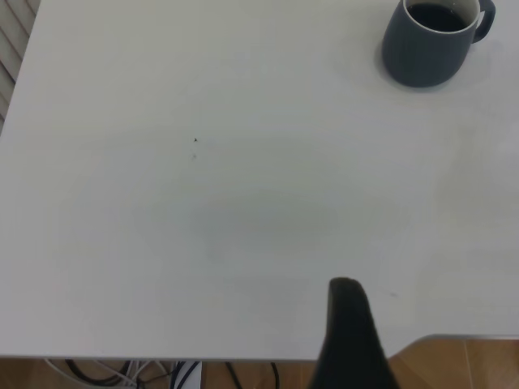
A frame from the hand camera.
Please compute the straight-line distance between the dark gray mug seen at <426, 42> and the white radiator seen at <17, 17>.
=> Just about 0.516 m.
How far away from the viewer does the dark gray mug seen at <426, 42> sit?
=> About 0.528 m from the camera.
